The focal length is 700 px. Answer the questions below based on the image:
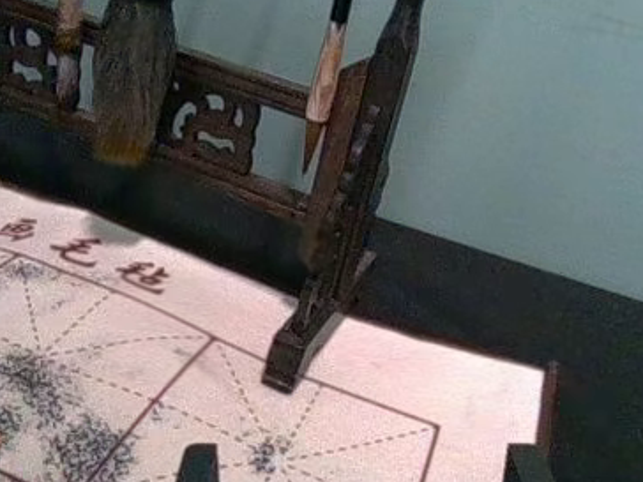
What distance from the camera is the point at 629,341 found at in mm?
360

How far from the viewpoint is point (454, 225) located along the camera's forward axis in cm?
42.1

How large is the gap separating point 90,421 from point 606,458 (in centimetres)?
20.2

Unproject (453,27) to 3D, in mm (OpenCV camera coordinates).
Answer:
(72, -117, 380)

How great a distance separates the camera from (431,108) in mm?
400

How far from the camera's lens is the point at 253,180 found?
0.303m

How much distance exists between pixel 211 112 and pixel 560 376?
0.200 m

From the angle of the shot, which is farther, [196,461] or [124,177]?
[124,177]

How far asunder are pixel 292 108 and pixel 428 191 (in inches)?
6.30

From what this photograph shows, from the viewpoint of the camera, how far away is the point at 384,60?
258mm

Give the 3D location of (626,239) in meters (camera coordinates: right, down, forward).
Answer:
(0.175, -0.001, 0.396)

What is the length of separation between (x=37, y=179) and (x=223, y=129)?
14.1 centimetres

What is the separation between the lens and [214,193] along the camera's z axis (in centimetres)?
40.8

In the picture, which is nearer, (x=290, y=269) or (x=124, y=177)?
(x=290, y=269)

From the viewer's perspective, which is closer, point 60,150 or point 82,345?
point 82,345

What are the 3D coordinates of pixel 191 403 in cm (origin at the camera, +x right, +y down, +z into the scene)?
(-4.8, 6.1, 25.9)

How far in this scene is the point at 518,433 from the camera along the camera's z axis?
28.0 cm

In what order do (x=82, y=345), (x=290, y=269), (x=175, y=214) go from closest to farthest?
(x=82, y=345), (x=290, y=269), (x=175, y=214)

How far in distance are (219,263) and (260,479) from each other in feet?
0.437

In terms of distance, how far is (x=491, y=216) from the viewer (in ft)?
1.353

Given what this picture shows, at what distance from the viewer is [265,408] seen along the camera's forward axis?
0.266 m

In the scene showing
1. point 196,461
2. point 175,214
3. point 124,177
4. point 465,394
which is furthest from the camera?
point 124,177

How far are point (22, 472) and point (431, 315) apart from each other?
199 mm
